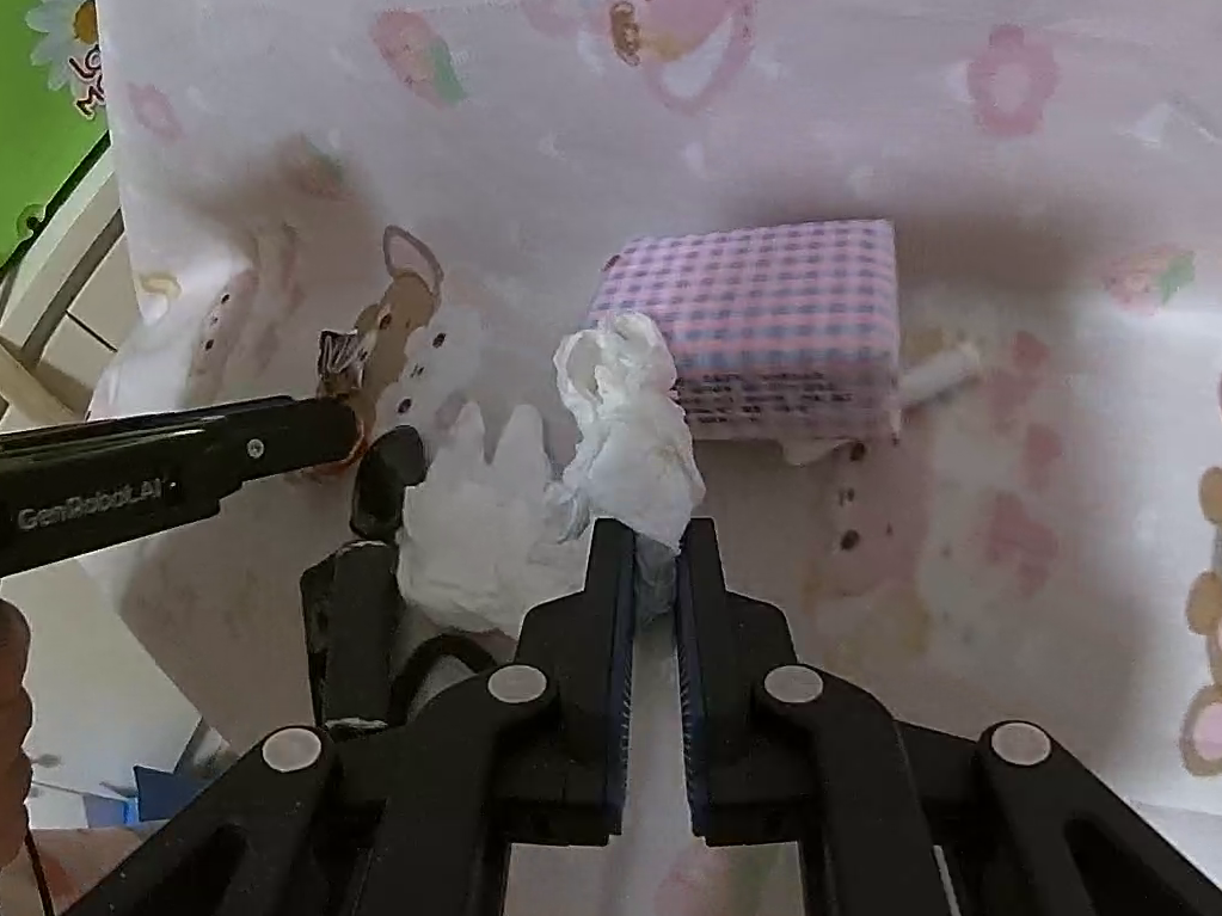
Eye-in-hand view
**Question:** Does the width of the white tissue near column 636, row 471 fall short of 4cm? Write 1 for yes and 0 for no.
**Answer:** 1

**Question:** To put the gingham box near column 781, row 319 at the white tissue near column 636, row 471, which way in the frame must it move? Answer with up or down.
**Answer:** down

